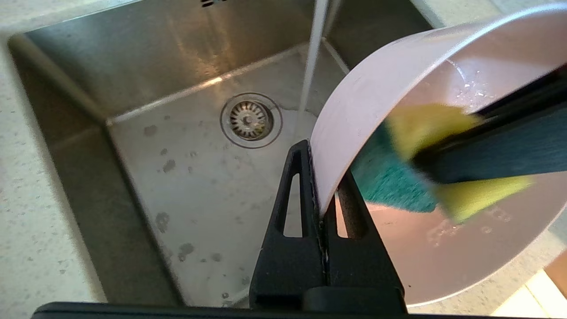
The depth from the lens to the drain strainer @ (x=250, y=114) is 56.1 cm.
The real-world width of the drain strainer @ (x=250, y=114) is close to 11.7 cm.
